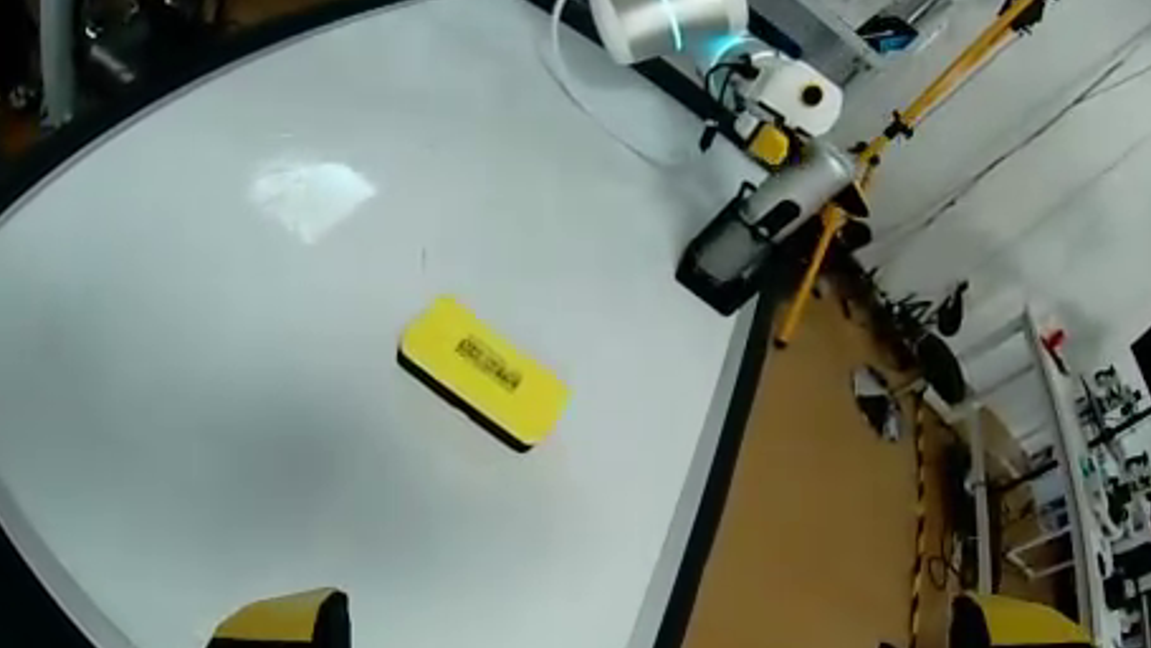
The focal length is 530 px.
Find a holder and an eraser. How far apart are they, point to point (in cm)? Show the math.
Holder: at (722, 256), depth ~ 48.6 cm
Eraser: at (486, 375), depth ~ 31.8 cm
Difference across the image ~ 20.0 cm
Depth difference = 48.6 - 31.8 = 16.8 cm
Total distance = sqrt(difference across the image**2 + depth difference**2) = sqrt(20.0**2 + 16.8**2) = 26.1 cm
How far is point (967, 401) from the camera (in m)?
2.481
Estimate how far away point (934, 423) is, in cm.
249.7
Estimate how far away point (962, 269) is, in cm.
257.4
